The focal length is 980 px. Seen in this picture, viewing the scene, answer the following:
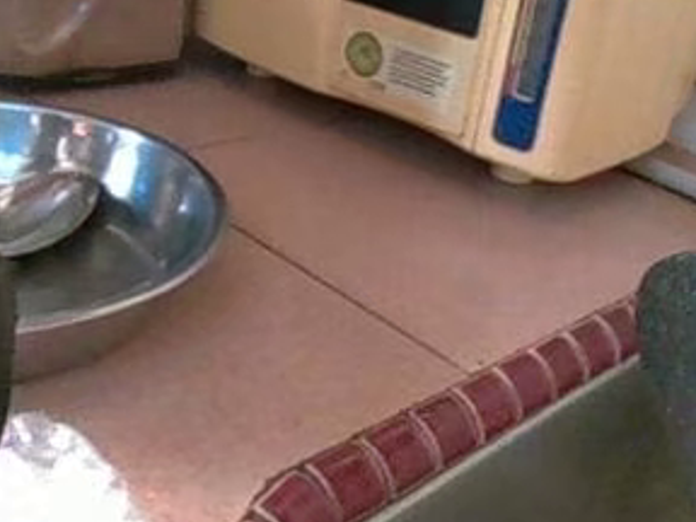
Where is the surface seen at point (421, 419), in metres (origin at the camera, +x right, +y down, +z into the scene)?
(0.019, 0.042, 0.263)

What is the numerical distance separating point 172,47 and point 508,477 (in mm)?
276

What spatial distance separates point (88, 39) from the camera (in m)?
0.431

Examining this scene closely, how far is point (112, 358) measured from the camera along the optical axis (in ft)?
0.863

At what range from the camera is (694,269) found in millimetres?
95

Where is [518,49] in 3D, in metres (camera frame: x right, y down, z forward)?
(0.062, -0.079, 0.363)

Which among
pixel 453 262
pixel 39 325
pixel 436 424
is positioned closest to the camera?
pixel 39 325

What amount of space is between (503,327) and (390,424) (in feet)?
0.237

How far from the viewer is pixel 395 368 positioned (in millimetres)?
284

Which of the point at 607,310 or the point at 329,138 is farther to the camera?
the point at 329,138

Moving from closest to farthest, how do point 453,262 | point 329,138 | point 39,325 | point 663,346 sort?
point 663,346, point 39,325, point 453,262, point 329,138

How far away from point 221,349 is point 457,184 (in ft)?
0.552

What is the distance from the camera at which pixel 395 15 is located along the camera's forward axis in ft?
1.290

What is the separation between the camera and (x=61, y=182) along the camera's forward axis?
1.022 feet

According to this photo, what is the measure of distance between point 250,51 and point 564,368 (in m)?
0.228

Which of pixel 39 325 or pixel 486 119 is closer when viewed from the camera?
pixel 39 325

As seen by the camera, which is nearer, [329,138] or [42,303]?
[42,303]

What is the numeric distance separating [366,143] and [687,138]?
169 millimetres

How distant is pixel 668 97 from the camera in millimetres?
413

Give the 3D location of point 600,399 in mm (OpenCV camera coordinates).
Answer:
(81, 45, 322)

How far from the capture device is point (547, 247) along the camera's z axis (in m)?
0.373

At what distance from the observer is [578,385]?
0.311 meters
